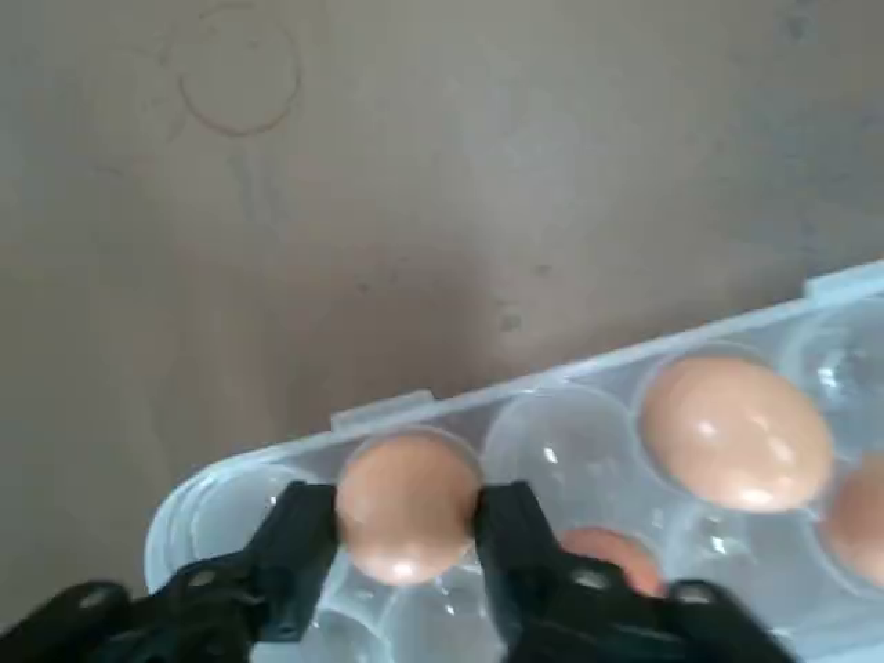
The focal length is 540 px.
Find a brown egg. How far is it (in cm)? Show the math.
Location: (735, 434)
Edge pixels: (705, 499), (770, 371)
Apparent size = sqrt((770 - 705)^2 + (499 - 371)^2) = 144 px
Actual size: about 4.0 cm
Distance from the camera = focal length * actual size / apparent size = 540 * 4.0 / 144 = 15.0 cm
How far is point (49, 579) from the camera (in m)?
0.199
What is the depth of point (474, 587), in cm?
18.2
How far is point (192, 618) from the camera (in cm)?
8.5
